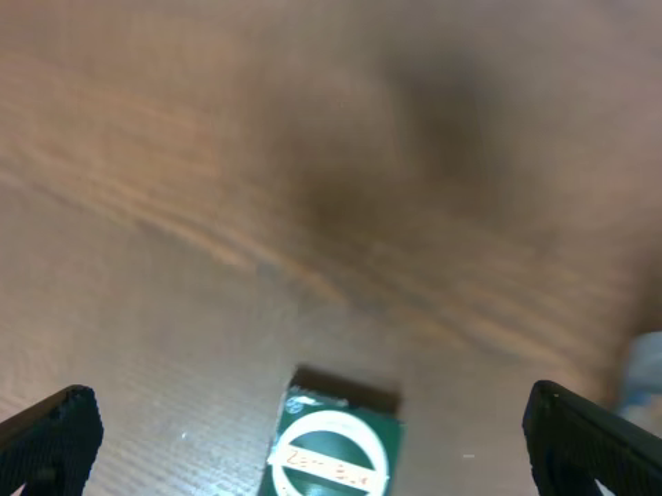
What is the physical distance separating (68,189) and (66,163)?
0.059ft

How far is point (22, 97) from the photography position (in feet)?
0.935

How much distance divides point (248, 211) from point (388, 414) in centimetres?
14.2

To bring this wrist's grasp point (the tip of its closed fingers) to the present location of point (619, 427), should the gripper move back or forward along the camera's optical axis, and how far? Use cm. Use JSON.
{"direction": "back", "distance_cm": 2.1}

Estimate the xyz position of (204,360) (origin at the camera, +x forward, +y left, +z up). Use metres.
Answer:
(0.255, 0.073, -0.065)

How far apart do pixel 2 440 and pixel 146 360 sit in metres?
0.202

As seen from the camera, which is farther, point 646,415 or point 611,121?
point 611,121

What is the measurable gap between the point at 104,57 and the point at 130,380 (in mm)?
213

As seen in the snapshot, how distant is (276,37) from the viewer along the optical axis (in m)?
0.294

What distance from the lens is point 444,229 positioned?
271 mm

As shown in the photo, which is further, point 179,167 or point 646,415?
point 179,167

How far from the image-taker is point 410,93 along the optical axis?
0.287 m

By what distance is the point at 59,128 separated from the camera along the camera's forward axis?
0.281 metres

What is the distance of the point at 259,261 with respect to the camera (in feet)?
0.872

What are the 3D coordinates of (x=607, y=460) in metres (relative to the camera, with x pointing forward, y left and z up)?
(0.073, -0.043, -0.034)

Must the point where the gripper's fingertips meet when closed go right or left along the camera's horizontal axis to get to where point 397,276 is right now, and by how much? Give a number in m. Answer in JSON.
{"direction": "right", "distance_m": 0.046}

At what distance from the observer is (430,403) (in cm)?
25.2

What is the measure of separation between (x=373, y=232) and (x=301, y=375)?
0.306ft

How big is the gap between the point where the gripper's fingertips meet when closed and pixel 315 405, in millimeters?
140

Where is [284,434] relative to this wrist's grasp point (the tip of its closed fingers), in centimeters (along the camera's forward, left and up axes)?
(13.0, 1.6, -6.1)

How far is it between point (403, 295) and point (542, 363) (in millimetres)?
85

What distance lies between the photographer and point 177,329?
0.258m

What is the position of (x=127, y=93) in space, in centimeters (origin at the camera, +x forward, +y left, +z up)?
(28.6, 13.4, 10.2)

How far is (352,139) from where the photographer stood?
28.1cm

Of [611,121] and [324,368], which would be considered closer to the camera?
[324,368]
